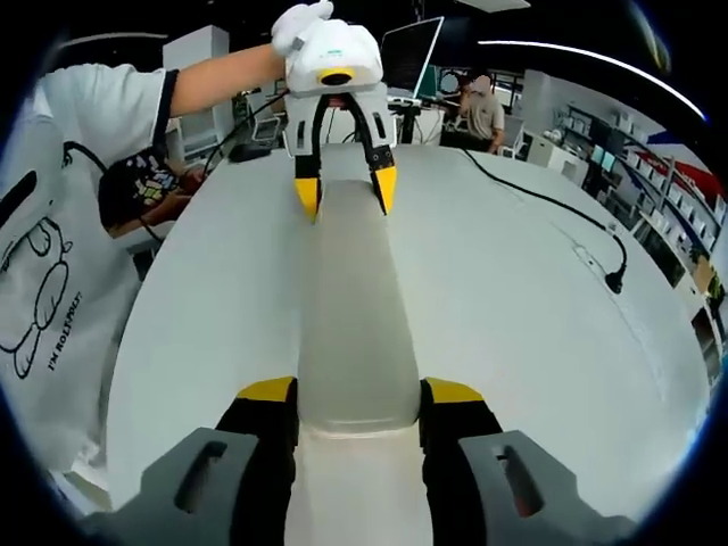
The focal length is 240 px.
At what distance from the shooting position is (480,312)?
17.9cm

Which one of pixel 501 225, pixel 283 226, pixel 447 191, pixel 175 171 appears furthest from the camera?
pixel 175 171

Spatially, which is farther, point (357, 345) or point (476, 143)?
point (476, 143)

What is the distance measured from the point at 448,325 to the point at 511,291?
0.277ft

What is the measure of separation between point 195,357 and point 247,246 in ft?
0.414

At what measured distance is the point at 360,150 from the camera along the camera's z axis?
0.472 m

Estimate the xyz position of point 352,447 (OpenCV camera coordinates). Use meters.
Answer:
(-0.005, 0.097, 0.107)

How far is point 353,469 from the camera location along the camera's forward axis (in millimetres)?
98

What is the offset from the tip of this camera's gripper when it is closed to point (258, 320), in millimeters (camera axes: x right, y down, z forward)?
(-87, -20, 37)

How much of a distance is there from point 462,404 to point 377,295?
0.071 metres

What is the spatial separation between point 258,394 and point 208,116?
2.928 meters

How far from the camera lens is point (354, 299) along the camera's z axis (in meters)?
0.124

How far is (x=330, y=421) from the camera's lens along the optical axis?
82 mm

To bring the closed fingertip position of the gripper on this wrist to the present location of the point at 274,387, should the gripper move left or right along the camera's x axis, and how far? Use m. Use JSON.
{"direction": "left", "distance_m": 0.049}

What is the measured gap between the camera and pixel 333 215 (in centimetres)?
18.7

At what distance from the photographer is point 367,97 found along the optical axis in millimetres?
176

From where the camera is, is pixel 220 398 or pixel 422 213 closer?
pixel 220 398

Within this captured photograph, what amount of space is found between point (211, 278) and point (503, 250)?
0.309 metres

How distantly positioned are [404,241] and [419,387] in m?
0.167

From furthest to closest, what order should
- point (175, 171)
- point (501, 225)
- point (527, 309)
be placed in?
point (175, 171)
point (501, 225)
point (527, 309)

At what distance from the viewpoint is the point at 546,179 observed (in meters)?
0.532

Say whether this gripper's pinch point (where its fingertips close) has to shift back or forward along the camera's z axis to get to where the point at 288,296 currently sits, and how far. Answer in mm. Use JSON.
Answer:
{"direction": "forward", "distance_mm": 55}

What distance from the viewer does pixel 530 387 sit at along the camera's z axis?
0.422ft

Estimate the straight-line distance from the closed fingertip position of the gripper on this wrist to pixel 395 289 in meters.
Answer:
0.047

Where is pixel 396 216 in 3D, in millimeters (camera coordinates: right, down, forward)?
(42, -65, 275)

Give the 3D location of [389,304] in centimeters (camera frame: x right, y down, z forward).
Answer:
(1.5, 1.7, 12.4)
